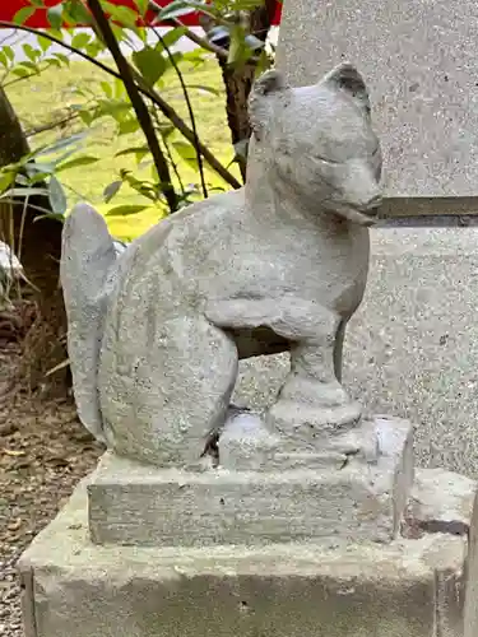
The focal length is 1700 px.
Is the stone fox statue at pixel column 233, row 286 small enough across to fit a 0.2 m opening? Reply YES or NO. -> NO
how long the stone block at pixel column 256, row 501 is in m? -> It measures roughly 0.36 m.
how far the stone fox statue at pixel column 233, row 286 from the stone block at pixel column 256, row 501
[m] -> Close to 0.24 m.
